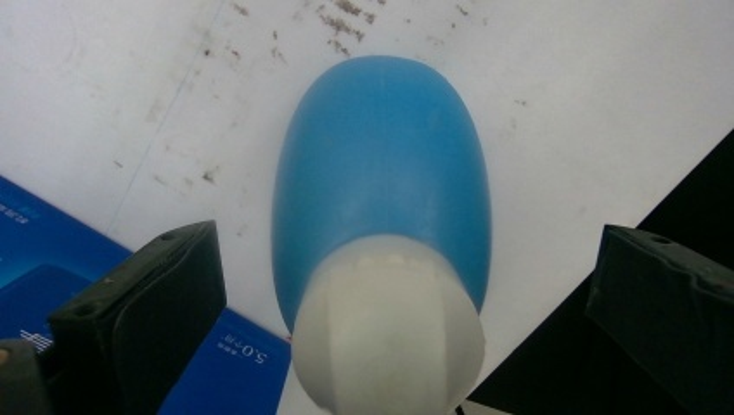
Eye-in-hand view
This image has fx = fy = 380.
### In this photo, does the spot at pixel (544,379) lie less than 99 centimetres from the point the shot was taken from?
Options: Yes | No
Yes

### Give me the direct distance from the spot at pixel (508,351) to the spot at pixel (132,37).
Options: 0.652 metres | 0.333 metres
0.333 metres

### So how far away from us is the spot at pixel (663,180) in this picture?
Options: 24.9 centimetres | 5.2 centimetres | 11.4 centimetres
24.9 centimetres

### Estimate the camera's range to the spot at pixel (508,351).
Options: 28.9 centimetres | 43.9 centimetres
28.9 centimetres

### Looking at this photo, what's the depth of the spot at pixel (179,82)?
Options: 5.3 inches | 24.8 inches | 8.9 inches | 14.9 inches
8.9 inches

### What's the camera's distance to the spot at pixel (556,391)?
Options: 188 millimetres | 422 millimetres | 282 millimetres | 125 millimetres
422 millimetres

